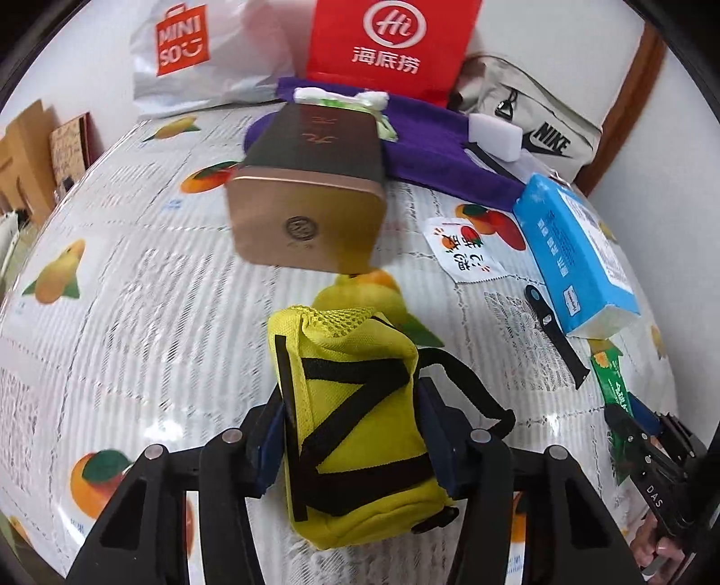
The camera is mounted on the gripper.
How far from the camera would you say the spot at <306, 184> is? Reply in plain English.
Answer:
It's roughly 115 millimeters from the lens.
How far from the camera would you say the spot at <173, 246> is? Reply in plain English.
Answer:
It's roughly 153 millimeters from the lens.
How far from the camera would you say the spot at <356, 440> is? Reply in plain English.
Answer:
It's roughly 99 millimeters from the lens.
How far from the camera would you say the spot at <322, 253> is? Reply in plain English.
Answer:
It's roughly 153 millimeters from the lens.
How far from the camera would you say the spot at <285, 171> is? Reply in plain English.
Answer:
It's roughly 115 millimeters from the lens.
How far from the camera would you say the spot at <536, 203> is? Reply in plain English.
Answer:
It's roughly 213 millimeters from the lens.
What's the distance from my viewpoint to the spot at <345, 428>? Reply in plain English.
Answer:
Around 100 millimeters.
